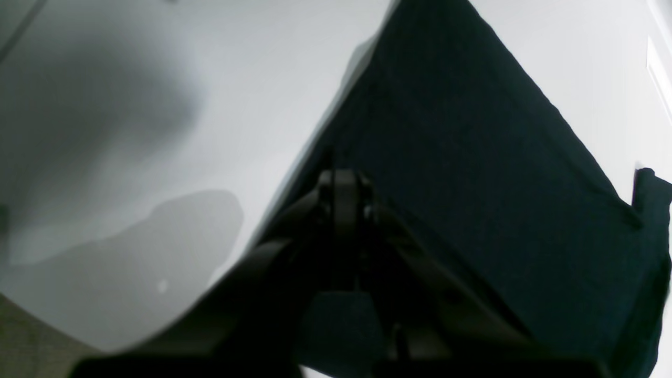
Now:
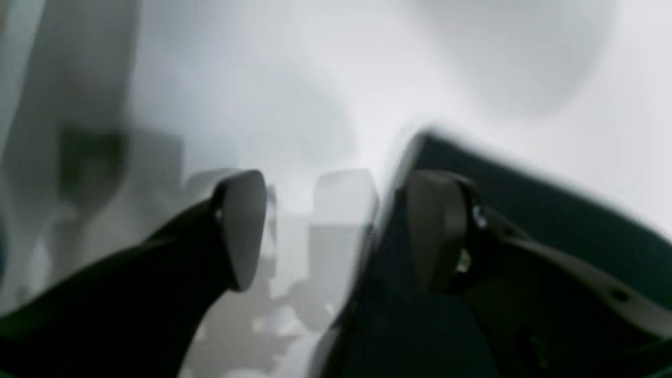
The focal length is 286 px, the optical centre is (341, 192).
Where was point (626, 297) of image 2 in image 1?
on the gripper
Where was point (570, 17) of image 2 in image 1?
out of view
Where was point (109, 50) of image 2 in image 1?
out of view
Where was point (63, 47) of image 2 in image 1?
out of view
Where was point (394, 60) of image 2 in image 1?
out of view
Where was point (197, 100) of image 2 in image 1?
out of view
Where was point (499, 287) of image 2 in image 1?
on the gripper
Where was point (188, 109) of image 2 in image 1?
out of view
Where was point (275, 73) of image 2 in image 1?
out of view
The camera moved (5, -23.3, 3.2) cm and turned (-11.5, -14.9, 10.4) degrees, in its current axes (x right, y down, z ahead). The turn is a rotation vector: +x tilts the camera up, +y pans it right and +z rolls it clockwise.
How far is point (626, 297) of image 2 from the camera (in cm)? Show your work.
Same point in image 1: it moves with the camera, so can't triangulate
Depth ≈ 5.1 cm
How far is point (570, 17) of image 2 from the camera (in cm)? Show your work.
Same point in image 1: out of view, so can't triangulate
Depth ≈ 15.2 cm
